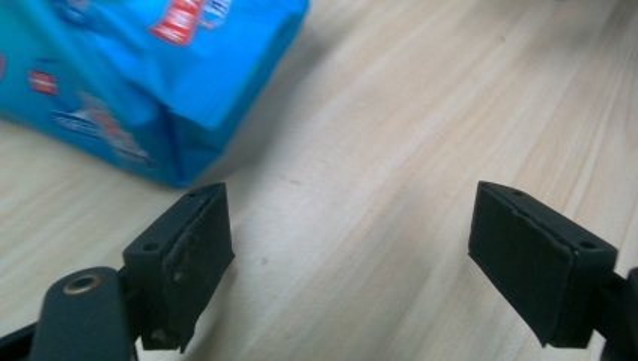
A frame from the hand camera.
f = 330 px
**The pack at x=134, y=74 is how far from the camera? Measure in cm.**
Looks like 9.2 cm.

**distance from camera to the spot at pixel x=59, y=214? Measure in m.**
Roughly 0.109 m from the viewpoint.

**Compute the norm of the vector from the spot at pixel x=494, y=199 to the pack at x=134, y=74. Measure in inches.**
Estimated: 4.0 in.

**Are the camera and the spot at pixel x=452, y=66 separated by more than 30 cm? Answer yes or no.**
no

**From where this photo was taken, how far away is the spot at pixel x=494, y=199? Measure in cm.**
7.7 cm, roughly.

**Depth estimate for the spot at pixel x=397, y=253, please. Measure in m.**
About 0.115 m.

